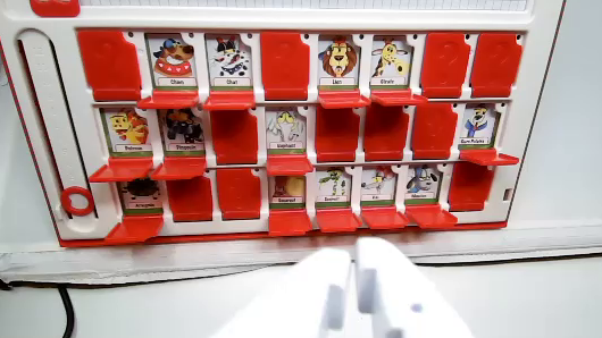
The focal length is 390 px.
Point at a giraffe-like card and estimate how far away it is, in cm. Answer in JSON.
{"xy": [389, 64], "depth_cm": 23.9}
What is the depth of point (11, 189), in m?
0.28
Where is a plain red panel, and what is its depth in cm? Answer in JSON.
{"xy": [284, 65], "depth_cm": 22.8}
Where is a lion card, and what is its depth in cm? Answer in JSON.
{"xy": [337, 61], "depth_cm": 23.5}
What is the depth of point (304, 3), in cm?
21.5
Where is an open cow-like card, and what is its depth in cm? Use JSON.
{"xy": [230, 59], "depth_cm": 22.9}
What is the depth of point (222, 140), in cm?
24.3
